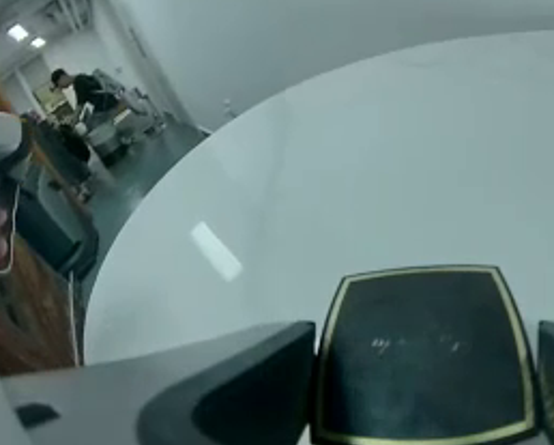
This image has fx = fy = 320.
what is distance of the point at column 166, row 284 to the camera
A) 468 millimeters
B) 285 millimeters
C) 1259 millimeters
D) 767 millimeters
B
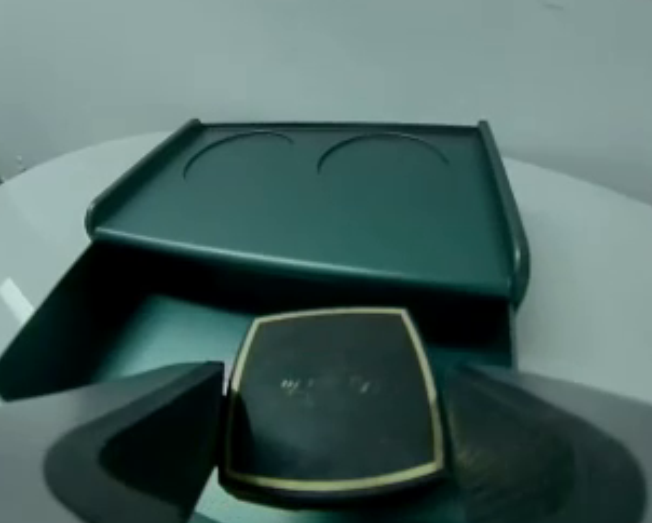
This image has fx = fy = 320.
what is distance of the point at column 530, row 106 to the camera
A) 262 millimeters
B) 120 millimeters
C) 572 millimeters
A
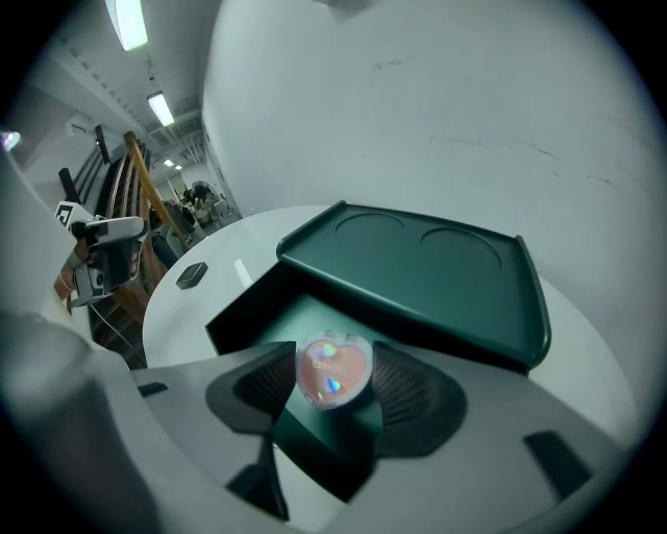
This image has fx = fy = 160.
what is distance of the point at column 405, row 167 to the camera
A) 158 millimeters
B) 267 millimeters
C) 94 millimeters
B
